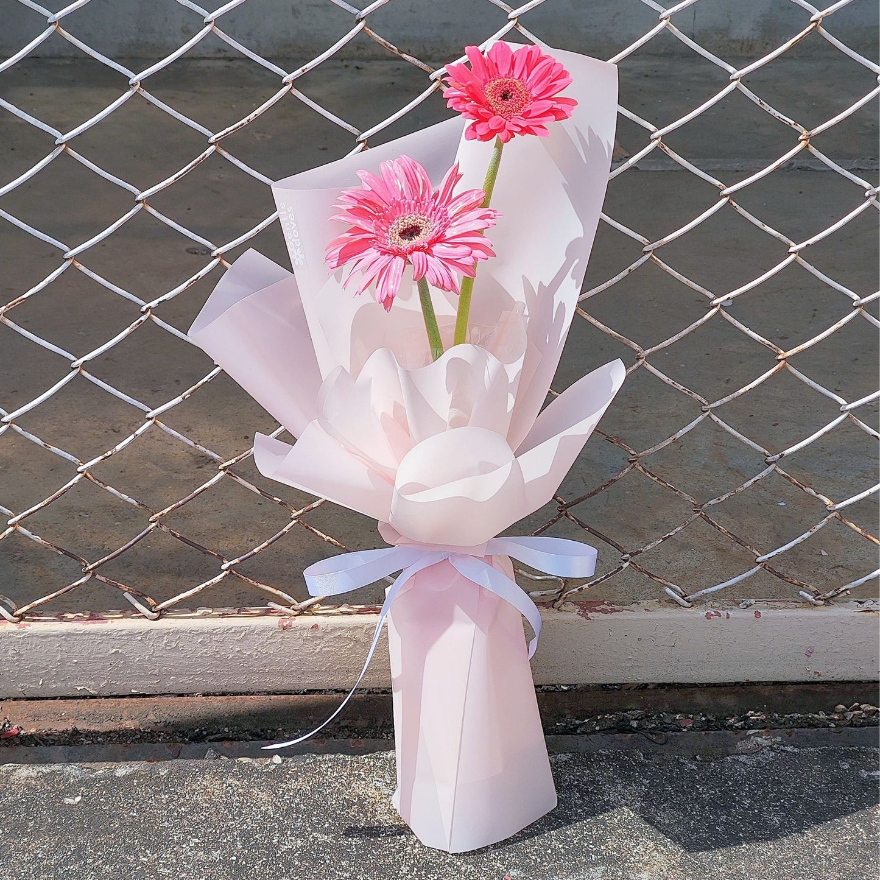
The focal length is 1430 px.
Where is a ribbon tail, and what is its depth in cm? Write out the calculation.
Location: (373, 645)
Edge pixels: (285, 747), (431, 555)
Size in pixels = sqrt((431 - 285)^2 + (747 - 555)^2) = 241 px
True size ≈ 15.0 cm
Depth = focal length * true size / size in pixels = 1430 * 15.0 / 241 = 89.0 cm
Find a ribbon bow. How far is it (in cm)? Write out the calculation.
Location: (464, 563)
Edge pixels: (313, 595), (593, 547)
Size in pixels = sqrt((593 - 313)^2 + (595 - 547)^2) = 284 px
True size ≈ 17.6 cm
Depth = focal length * true size / size in pixels = 1430 * 17.6 / 284 = 88.6 cm
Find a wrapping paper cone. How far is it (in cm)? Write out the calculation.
Location: (464, 715)
Edge pixels: (446, 564), (480, 844)
Size in pixels = sqrt((480 - 446)^2 + (844 - 564)^2) = 282 px
True size ≈ 18.1 cm
Depth = focal length * true size / size in pixels = 1430 * 18.1 / 282 = 91.8 cm
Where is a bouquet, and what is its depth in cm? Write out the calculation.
Location: (442, 405)
Edge pixels: (442, 848), (448, 66)
Size in pixels = sqrt((448 - 442)^2 + (848 - 66)^2) = 782 px
True size ≈ 47.1 cm
Depth = focal length * true size / size in pixels = 1430 * 47.1 / 782 = 86.1 cm
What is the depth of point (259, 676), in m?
1.076
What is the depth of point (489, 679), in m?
0.909
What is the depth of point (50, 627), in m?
1.041
